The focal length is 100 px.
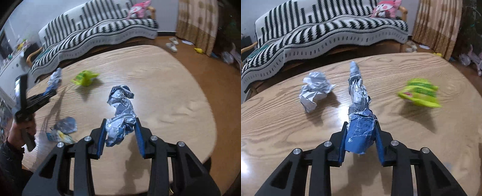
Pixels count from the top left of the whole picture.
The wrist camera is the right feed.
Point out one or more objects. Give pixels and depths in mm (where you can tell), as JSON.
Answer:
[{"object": "beige curtain", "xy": [438, 19]}, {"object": "wooden table", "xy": [418, 141], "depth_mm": 145}, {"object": "pink plush toy", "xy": [386, 8]}, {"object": "crumpled white paper ball", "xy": [316, 92], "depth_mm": 169}, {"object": "black-and-white striped blanket", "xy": [326, 31], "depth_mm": 580}, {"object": "blurred green wrapper", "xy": [420, 94], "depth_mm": 157}]

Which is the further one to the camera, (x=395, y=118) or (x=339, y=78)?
(x=339, y=78)

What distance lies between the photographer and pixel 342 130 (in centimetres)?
10.1

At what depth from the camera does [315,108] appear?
0.192 m

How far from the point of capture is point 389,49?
37.70 inches

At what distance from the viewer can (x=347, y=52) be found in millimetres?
742

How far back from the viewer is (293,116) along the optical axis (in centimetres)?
17.9

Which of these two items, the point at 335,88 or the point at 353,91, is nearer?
the point at 353,91

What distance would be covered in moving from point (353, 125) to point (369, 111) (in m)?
0.026

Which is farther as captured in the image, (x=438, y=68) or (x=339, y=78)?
(x=438, y=68)

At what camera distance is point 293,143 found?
0.471ft

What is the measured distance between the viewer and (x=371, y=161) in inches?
5.16

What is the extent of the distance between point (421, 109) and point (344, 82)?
0.590ft

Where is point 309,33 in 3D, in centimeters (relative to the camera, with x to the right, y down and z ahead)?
(-36.2, -45.7, 55.7)

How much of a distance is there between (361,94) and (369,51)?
2.539 ft

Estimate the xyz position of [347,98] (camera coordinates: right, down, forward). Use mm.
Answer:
(-28, 0, 208)

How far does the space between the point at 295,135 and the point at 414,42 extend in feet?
7.385

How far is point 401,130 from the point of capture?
160mm
